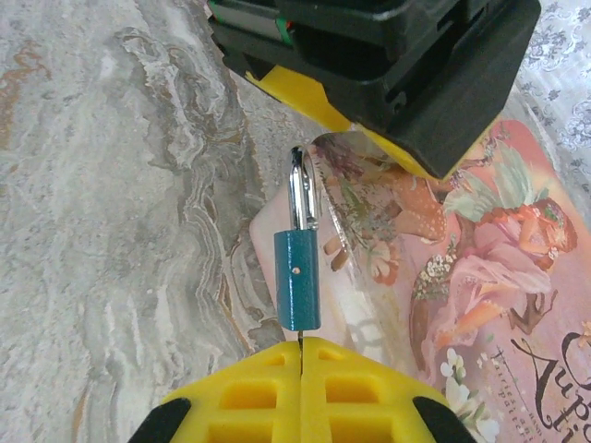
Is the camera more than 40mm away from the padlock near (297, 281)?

yes

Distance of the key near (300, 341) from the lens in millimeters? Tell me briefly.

Depth: 89mm.

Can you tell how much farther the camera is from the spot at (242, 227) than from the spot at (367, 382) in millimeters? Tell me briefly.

By about 143mm.

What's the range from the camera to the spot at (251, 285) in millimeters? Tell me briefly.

It's about 203mm away.

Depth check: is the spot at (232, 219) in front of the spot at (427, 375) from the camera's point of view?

no

